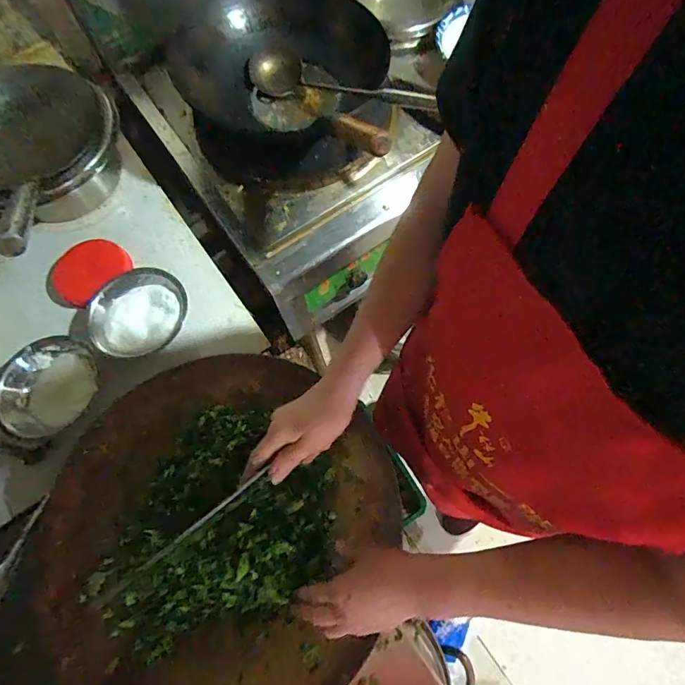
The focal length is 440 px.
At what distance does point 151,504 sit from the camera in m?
0.56

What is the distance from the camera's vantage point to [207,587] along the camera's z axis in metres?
0.53

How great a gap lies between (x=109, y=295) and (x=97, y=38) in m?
0.56

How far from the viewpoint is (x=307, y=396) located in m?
0.51

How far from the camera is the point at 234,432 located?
1.928ft

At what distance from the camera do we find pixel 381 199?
779mm

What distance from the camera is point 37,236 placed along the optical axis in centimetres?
86.7

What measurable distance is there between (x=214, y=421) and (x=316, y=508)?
0.18 m

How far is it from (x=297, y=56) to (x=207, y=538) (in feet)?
2.94

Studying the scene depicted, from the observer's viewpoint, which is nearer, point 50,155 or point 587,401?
point 587,401

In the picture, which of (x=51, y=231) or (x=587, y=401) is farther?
(x=51, y=231)

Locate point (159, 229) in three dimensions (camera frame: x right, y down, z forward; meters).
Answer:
(-0.346, -0.214, 0.839)

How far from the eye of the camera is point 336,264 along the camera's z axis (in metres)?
0.80

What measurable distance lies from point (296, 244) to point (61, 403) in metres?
0.45

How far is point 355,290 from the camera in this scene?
0.96 meters

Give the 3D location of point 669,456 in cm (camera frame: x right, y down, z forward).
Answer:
(17.0, 6.0, 22.7)

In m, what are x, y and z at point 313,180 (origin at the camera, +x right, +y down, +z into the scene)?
(-0.055, -0.306, 0.830)

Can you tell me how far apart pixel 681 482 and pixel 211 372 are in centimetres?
55.4

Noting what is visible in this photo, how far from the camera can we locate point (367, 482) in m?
0.58

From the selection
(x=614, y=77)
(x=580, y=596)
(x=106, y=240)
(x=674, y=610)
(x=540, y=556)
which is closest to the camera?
(x=614, y=77)

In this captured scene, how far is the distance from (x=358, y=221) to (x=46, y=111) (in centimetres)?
66.1

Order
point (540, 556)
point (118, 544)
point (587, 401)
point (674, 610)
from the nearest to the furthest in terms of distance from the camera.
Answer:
1. point (587, 401)
2. point (674, 610)
3. point (540, 556)
4. point (118, 544)

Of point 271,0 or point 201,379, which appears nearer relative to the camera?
point 201,379
